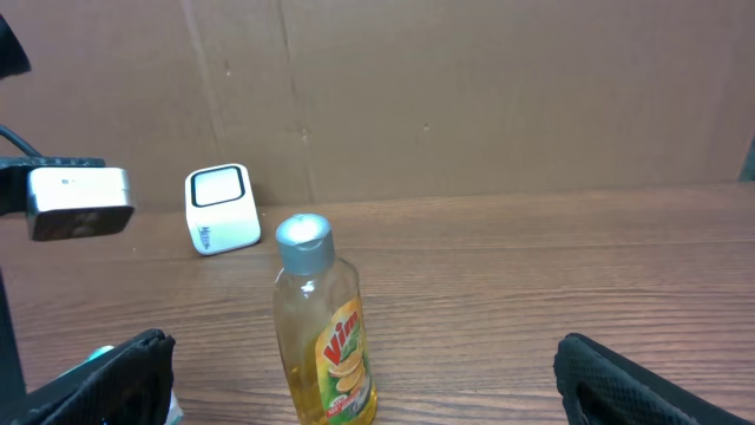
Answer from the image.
(1) Is the separation between the bottle at pixel column 315, row 299 and the tool tip below 50 millimetres?
Solution: No
